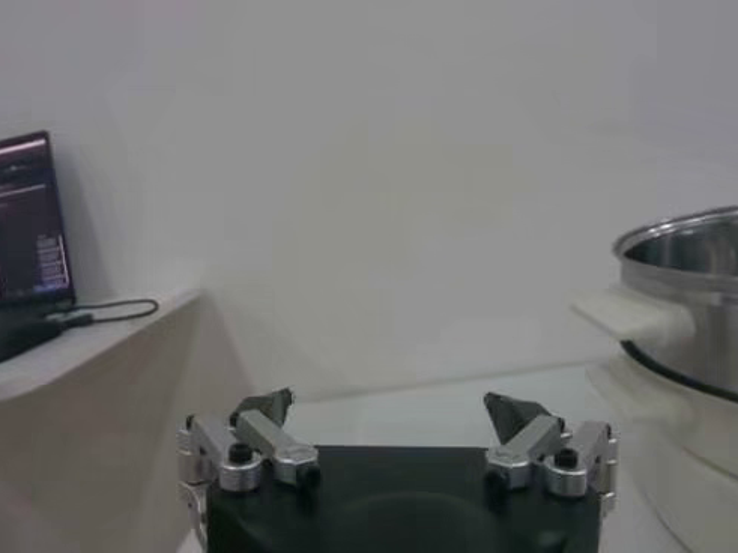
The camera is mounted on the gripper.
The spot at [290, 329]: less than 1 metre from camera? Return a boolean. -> true
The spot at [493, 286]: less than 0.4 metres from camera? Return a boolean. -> false
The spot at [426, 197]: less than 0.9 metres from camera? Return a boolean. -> true
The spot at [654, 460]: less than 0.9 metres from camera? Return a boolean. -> true
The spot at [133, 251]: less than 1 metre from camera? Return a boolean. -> true
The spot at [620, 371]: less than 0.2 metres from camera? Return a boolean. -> false
